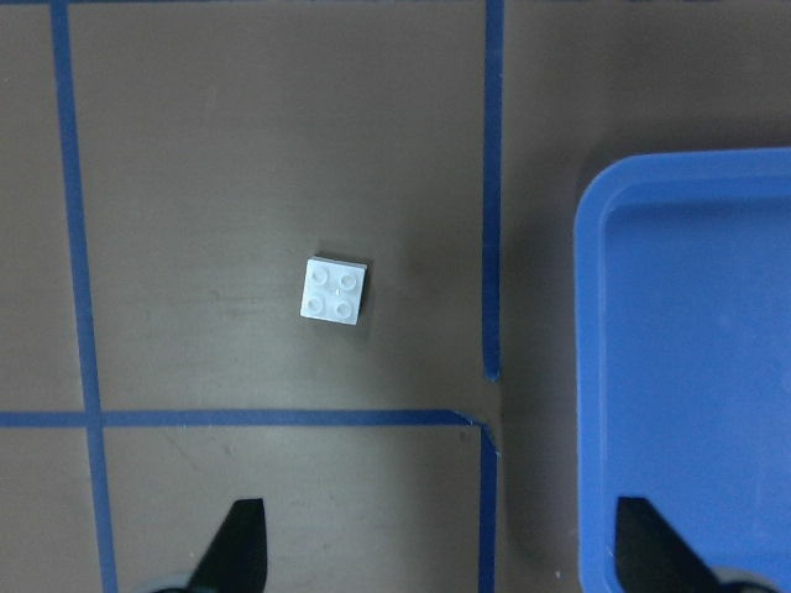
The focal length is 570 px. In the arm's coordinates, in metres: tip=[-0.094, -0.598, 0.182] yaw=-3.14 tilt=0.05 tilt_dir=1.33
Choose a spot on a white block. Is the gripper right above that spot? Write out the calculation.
White block: pixel (334, 283)
Where the gripper would land: (423, 347)
Error right in the image ≈ -0.050 m
Error up in the image ≈ 0.041 m
Image right, in the arm's axes = (cos(yaw), sin(yaw)) = (cos(-3.14), sin(-3.14)) = (-1.000, -0.002)
Image up, in the arm's axes = (-sin(yaw), cos(yaw)) = (0.002, -1.000)
Move = error right * image right + error up * image up = -0.050 * (-1.000, -0.002) + 0.041 * (0.002, -1.000) = (0.050, -0.041) m
New position = tip + move = (-0.094, -0.598) + (0.050, -0.041) = (-0.044, -0.639) m
Length of the move = sqrt(0.050^2 + (-0.041)^2) = 0.065 m
Lined up (within 0.02 m)? 0.065 >= 0.02, so no
